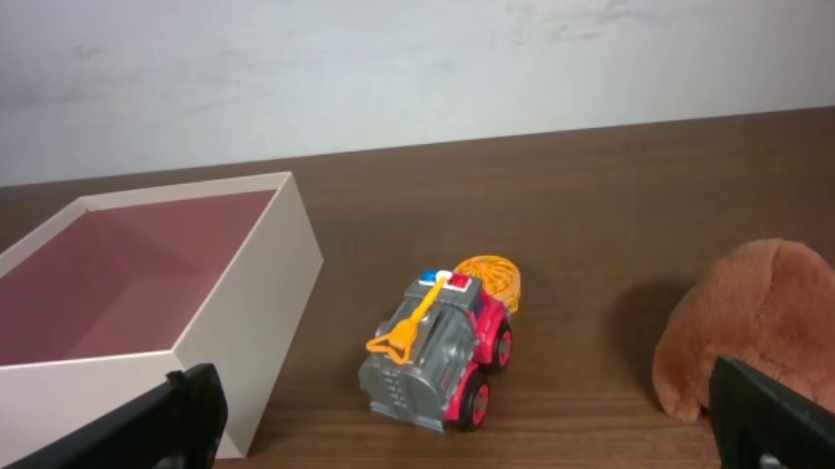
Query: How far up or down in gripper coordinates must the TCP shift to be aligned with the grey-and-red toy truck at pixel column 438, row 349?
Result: Down by 9.4 centimeters
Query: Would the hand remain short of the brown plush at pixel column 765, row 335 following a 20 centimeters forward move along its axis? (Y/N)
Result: N
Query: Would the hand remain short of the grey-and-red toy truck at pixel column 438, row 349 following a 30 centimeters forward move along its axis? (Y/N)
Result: N
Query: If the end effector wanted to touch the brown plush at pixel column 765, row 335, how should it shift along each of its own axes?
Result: Right by 14.3 centimeters / down by 7.0 centimeters / forward by 10.4 centimeters
